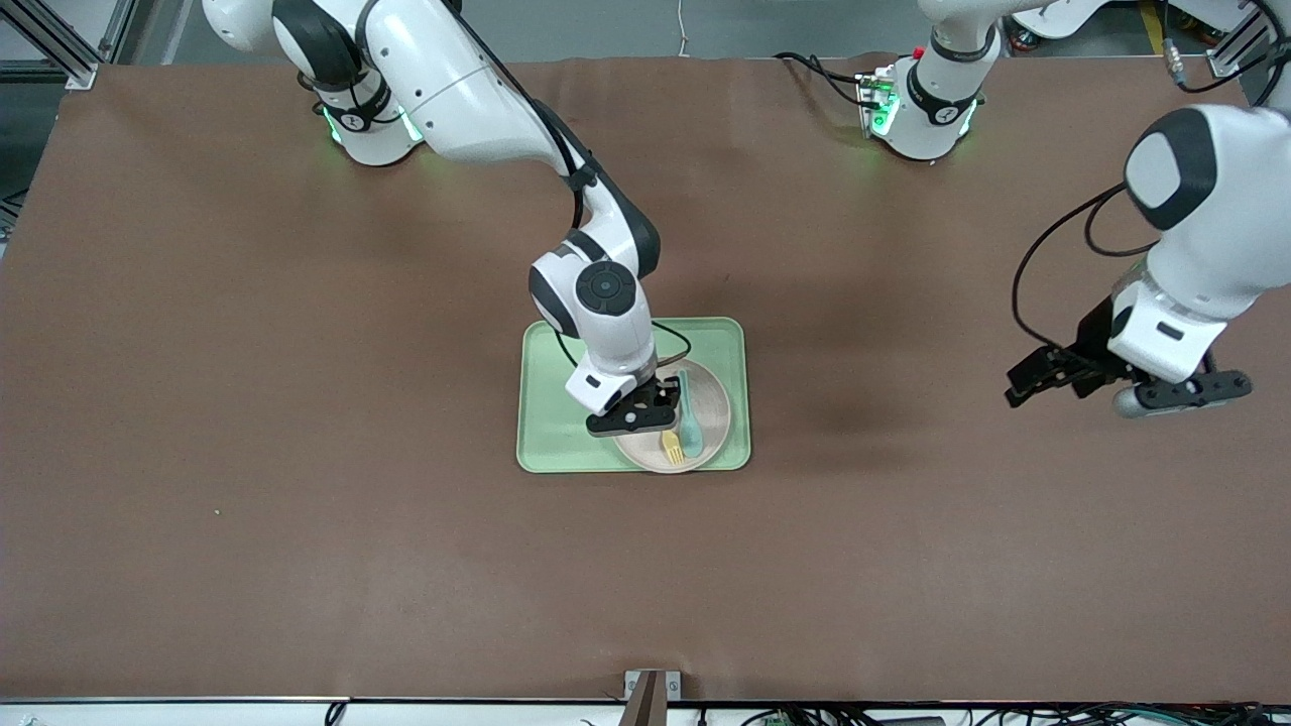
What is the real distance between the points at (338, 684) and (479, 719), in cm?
21.5
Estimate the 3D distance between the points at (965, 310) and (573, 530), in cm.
77.8
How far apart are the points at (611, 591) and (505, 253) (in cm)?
62.7
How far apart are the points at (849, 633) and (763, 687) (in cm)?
15.1
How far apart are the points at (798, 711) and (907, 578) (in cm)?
25.6
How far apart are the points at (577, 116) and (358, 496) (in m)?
0.822
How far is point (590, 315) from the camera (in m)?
0.745
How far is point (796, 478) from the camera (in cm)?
107.0
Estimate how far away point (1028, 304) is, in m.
1.176
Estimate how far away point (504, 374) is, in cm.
114.4
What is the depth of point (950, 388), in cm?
112.2
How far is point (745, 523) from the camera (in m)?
1.048
